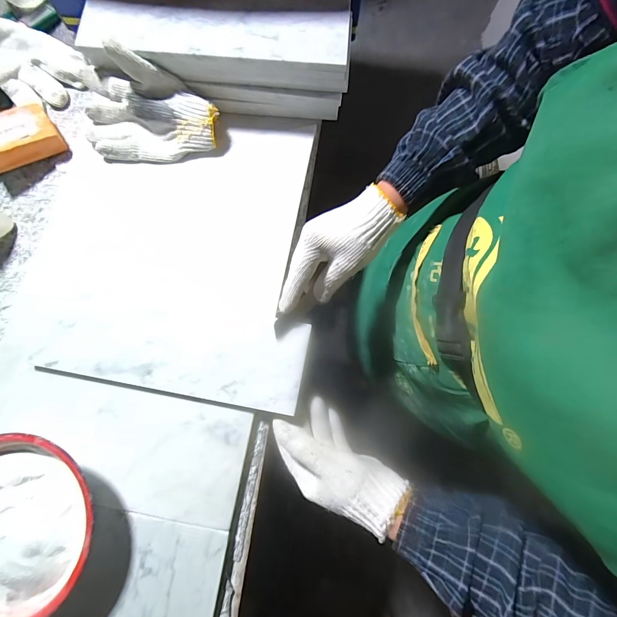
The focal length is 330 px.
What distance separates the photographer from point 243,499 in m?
0.373

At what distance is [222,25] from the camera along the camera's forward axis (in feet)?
1.182

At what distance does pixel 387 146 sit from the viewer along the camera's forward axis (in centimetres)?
146.3

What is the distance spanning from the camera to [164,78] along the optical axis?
1.242 ft

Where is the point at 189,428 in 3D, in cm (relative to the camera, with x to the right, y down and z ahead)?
(-13.1, 13.2, 37.0)

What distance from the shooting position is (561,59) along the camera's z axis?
0.229 m

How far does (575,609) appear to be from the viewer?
8.93 inches

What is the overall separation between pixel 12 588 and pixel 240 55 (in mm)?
571

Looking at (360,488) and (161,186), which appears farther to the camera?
(161,186)

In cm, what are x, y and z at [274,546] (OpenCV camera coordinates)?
(-11.1, 79.1, 113.1)

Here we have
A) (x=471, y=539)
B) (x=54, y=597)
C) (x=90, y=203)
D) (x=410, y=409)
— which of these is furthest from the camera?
(x=410, y=409)

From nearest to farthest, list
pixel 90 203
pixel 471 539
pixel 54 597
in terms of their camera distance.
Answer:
pixel 471 539 < pixel 54 597 < pixel 90 203

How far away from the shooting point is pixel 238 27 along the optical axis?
0.359m

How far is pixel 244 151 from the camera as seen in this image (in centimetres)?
42.8

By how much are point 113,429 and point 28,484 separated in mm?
80

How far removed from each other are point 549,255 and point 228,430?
33.7 centimetres

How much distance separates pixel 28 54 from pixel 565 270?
654mm

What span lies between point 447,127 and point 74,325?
1.454 ft

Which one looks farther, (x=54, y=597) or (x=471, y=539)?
(x=54, y=597)

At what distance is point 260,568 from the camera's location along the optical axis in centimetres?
105.9

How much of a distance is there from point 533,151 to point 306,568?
130.9 centimetres

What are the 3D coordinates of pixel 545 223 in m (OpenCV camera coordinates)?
(0.127, -0.046, 0.170)

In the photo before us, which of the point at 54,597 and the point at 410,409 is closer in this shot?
the point at 54,597
